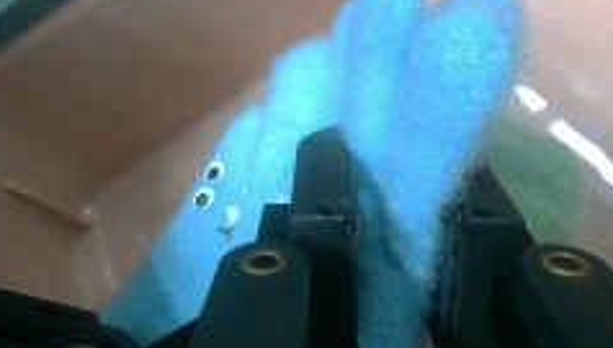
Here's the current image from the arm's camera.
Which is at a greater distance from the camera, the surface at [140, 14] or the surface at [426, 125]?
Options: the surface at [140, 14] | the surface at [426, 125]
the surface at [140, 14]

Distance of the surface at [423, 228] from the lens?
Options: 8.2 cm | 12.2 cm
8.2 cm

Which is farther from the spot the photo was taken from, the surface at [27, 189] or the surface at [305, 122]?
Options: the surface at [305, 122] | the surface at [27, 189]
the surface at [27, 189]

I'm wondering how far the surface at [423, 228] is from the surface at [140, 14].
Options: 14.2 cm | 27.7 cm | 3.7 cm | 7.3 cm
14.2 cm

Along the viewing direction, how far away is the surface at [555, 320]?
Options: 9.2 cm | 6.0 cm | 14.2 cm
6.0 cm

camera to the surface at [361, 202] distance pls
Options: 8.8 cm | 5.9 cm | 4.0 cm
8.8 cm

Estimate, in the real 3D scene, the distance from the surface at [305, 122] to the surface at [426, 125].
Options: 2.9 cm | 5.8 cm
2.9 cm

